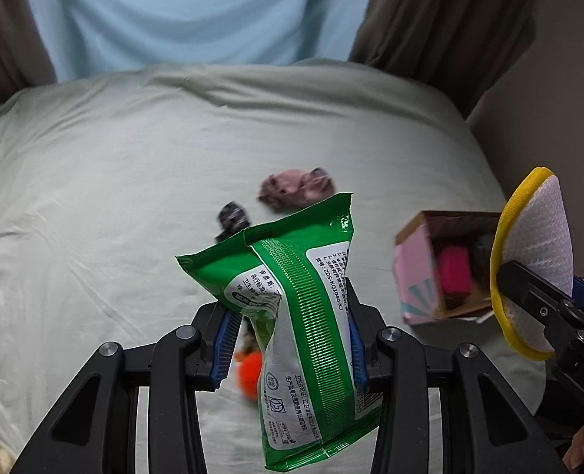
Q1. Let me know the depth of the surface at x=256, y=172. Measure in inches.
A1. around 19.3 in

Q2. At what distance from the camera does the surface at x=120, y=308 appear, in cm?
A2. around 34.7 cm

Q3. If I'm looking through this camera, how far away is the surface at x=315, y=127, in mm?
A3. around 561 mm

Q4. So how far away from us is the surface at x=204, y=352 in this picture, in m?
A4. around 0.076 m

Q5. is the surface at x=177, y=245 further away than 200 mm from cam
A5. yep

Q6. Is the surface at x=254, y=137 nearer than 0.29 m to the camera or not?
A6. nope

